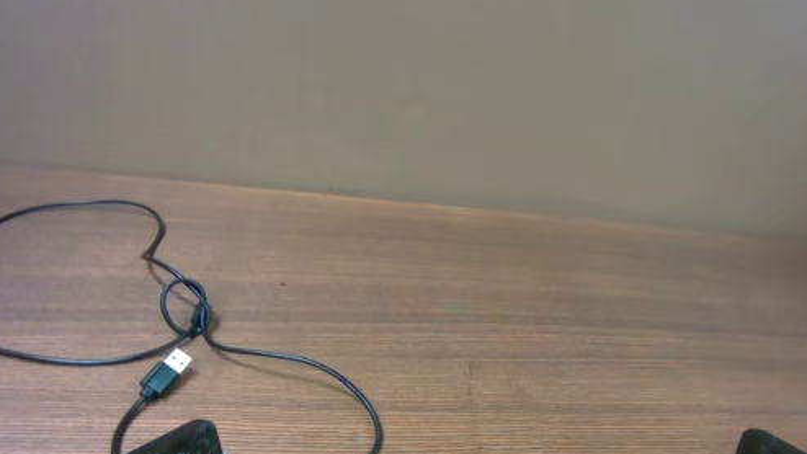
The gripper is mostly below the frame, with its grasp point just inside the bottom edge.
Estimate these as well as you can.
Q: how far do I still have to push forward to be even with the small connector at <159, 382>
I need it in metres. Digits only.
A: 0.178
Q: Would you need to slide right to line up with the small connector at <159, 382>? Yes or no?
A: No.
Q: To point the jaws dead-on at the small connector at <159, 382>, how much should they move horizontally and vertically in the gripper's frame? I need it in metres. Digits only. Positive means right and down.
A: -0.193, 0.129
